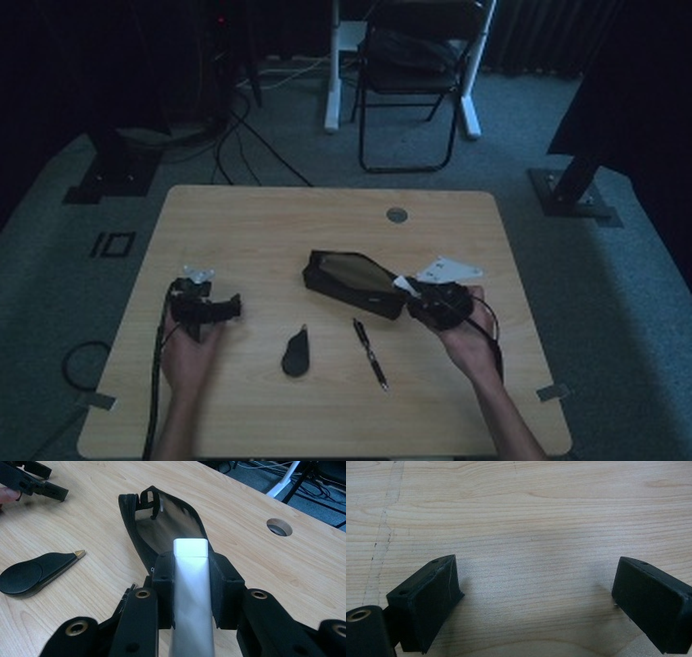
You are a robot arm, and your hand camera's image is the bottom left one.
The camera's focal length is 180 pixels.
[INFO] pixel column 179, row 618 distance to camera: 8.7 centimeters
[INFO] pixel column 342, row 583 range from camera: 27.7 centimeters
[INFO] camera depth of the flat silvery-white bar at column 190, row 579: 9.5 centimeters
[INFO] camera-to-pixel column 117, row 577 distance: 24.8 centimeters
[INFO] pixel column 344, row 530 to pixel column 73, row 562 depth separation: 106.0 centimeters
